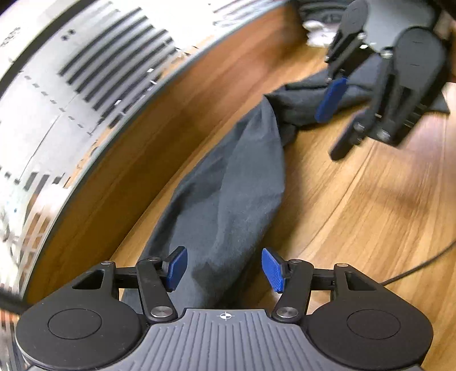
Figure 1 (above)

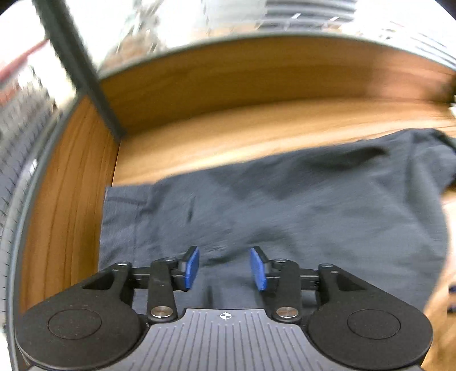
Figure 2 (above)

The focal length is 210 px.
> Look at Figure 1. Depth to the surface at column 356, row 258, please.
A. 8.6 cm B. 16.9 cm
B
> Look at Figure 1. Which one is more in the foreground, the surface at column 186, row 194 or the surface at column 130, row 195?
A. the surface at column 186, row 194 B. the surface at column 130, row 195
A
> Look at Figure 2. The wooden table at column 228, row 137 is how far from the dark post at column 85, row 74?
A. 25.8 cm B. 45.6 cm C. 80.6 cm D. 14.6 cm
A
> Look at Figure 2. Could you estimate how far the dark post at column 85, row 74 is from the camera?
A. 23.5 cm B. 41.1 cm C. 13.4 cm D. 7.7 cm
A
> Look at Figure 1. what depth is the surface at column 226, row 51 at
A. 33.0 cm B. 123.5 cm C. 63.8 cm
A
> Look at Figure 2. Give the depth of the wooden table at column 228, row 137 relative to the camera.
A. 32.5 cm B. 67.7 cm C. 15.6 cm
A
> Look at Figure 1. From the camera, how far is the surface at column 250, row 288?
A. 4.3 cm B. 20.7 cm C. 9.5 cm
B
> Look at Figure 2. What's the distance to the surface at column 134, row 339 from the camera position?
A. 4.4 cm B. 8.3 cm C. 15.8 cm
A
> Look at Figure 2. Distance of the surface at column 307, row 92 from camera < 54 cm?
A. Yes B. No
A
